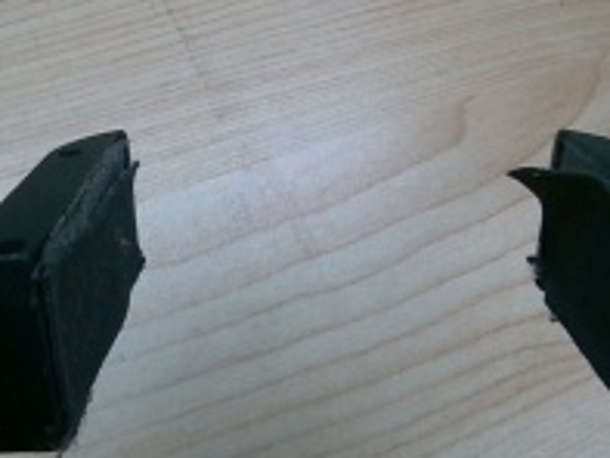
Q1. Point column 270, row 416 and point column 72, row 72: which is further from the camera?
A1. point column 72, row 72

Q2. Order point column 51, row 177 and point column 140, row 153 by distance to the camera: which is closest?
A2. point column 51, row 177

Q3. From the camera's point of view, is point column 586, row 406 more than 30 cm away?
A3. no

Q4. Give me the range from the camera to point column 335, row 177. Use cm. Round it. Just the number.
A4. 18

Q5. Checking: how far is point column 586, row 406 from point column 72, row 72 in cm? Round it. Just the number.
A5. 16

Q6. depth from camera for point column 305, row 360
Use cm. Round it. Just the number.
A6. 16

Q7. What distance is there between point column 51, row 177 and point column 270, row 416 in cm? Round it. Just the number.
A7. 8

